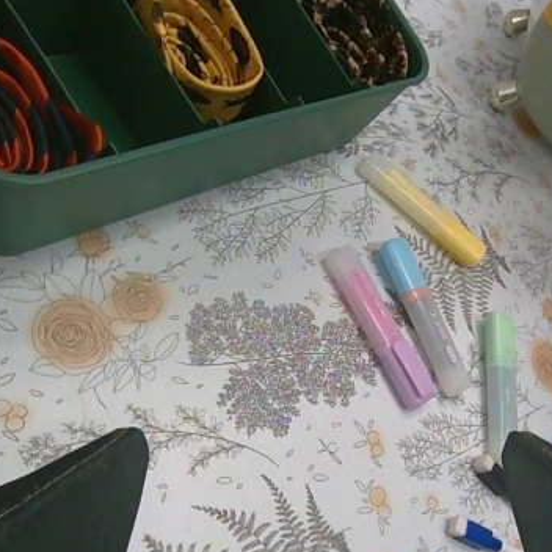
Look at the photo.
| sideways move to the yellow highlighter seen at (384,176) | right 1.6 in |
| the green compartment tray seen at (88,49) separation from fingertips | 12.5 in |
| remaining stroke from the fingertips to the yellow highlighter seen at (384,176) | 12.6 in |
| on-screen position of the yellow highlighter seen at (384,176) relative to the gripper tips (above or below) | above |
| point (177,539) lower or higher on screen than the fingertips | lower |
